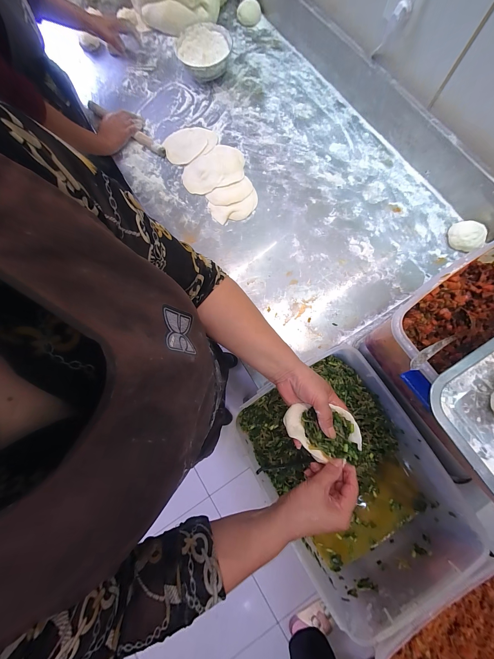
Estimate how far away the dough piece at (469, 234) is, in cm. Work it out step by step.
Opposite edges: (446, 235), (487, 235)
Actual size ≈ 10.0 cm
Size in the image = 487 − 446 = 41 px
Focal length ≈ 240 px
Depth = focal length × actual size / size in the image = 240 × 10.0 / 41 = 58.5 cm
